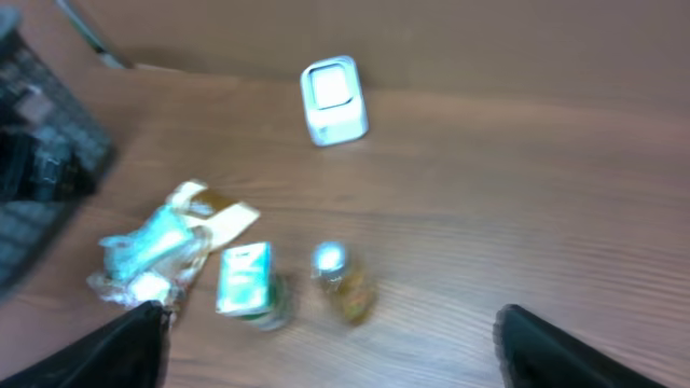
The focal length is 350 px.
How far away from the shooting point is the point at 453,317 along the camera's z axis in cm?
42.9

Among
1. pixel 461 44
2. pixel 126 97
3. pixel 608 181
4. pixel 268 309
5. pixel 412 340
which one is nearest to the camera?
pixel 268 309

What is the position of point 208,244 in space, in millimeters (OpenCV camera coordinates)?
(-202, 78, 527)

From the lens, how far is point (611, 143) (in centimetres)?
51.4

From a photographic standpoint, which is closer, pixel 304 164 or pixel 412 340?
pixel 412 340

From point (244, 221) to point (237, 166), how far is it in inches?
5.23

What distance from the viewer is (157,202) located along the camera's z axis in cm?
62.9

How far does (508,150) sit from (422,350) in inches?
12.95

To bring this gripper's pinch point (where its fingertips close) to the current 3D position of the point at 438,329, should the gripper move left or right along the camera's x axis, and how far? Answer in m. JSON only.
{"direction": "right", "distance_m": 0.118}

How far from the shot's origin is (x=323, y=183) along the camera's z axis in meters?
0.578

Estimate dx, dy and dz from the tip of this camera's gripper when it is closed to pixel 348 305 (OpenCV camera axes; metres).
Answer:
(0.008, 0.090, 0.290)

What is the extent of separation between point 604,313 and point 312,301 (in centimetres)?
35.1

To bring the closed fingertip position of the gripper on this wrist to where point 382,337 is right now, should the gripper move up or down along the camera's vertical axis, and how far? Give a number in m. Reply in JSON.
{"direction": "down", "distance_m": 0.146}

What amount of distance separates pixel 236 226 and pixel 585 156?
0.534 metres

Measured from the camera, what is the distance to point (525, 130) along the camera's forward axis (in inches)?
21.93

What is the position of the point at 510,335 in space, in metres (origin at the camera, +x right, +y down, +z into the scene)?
(0.044, 0.037, 0.090)

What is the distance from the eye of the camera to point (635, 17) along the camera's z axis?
1.445 ft

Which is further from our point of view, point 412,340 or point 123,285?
point 123,285

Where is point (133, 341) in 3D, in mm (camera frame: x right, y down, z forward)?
(-47, 33, 78)

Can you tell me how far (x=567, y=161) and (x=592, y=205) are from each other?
0.078 meters

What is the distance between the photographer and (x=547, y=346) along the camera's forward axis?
0.075 metres

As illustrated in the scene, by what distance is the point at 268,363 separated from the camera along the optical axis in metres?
0.442

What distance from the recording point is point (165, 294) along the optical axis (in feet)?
1.586

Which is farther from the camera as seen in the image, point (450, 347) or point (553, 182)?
point (553, 182)

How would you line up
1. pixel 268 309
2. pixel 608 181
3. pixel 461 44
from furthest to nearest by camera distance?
pixel 461 44, pixel 608 181, pixel 268 309

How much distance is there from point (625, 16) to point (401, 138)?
331mm

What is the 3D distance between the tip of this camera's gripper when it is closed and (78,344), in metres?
0.058
